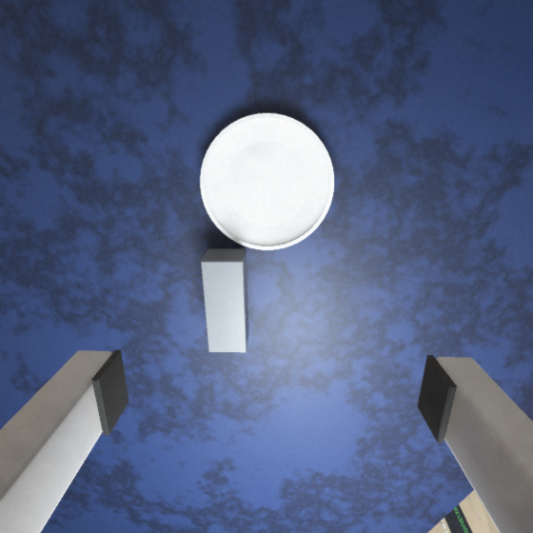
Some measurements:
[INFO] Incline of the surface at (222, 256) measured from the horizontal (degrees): 90°
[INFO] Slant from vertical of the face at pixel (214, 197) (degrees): 68°
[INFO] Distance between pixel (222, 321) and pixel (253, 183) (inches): 6.7 inches
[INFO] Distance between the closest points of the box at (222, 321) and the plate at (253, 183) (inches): 0.3 inches
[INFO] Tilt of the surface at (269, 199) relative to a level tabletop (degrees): 0°
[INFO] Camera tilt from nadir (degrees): 22°
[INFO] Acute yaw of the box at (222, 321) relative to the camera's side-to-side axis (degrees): 90°
